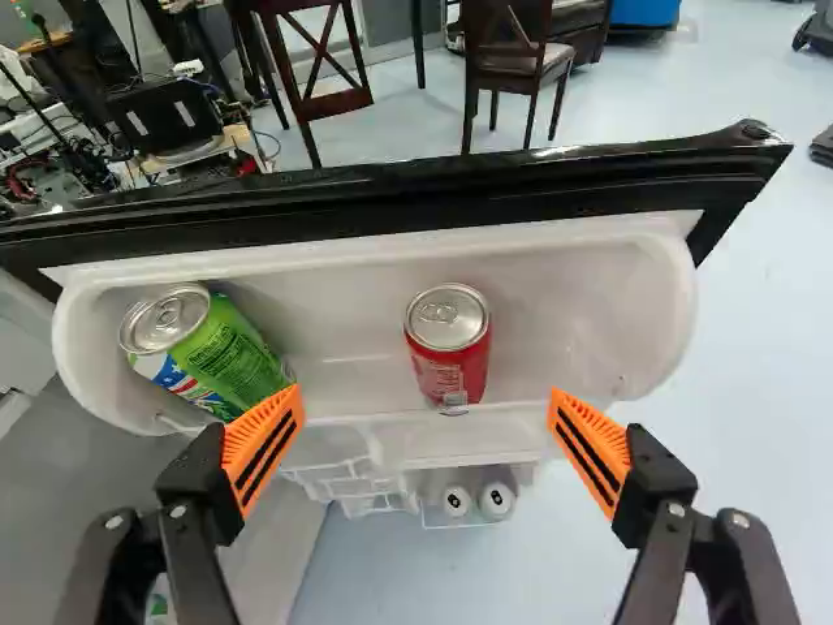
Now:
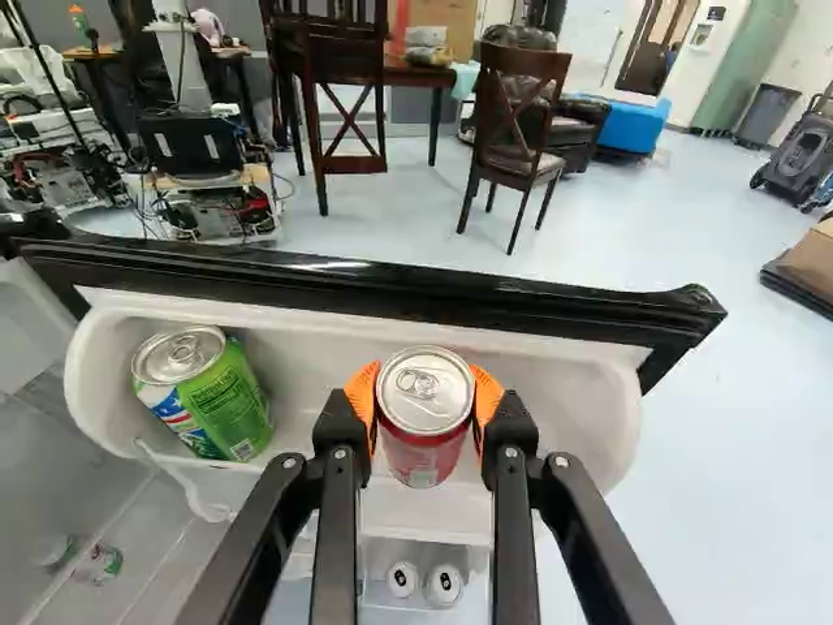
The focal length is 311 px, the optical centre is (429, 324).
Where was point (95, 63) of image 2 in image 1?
[51, 52]
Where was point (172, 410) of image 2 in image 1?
[175, 378]
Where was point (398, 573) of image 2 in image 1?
[451, 497]
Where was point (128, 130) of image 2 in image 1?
[105, 120]
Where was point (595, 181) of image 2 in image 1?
[612, 69]
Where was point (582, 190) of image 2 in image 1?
[598, 83]
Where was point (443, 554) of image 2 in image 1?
[489, 474]
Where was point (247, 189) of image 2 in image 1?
[234, 154]
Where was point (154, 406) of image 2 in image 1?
[155, 377]
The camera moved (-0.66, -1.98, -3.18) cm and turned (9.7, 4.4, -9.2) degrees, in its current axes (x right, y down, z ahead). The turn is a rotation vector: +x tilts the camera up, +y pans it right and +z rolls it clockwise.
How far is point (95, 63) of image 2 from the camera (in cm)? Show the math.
Match in image 1: (51, 52)
Lens distortion: too large to triangulate
Estimated depth ≈ 161.0 cm
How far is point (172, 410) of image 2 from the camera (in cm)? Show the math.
Match in image 1: (175, 378)
Lens distortion: small
Without the rotation = (175, 378) rotated by (-9.7, -4.4, 9.2) degrees = (112, 391)
Disparity in x = 112 − 172 = -60 px
Pixels from centre = 112 − 429 = -317 px
Depth = (focal length × move right − pixels from centre × move ahead) ÷ disparity = (311 × (-0.66) − (-317) × (-3.18)) ÷ (-60) = (-205.26 − 1008.06) ÷ (-60) = -1213.32 ÷ (-60) = 20.2 cm
